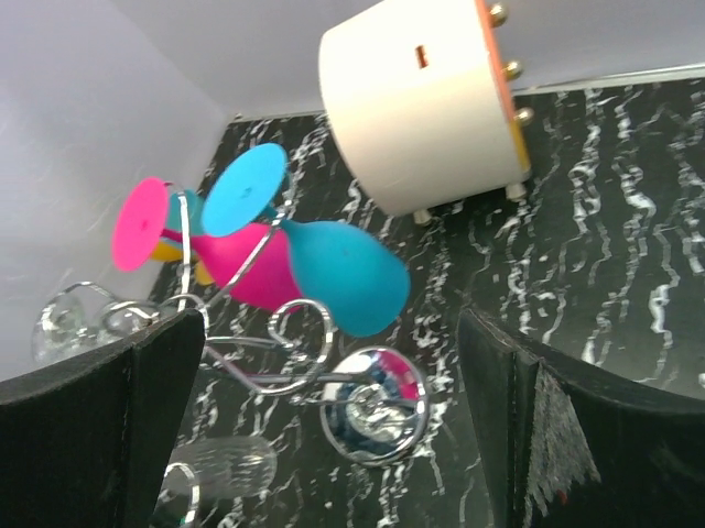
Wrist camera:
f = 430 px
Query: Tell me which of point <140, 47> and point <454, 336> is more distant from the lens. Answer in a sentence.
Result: Looking at point <140, 47> and point <454, 336>, the one further back is point <140, 47>.
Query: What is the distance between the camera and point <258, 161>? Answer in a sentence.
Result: Point <258, 161> lies at roughly 29.7 centimeters from the camera.
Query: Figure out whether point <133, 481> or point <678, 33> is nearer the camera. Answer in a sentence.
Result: Comparing how far point <678, 33> and point <133, 481> are from the camera, the nearer is point <133, 481>.
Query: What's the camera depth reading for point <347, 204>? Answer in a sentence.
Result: Looking through the camera, point <347, 204> is about 69.6 centimeters away.
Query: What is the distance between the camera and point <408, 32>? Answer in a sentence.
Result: The camera is separated from point <408, 32> by 40.9 centimeters.
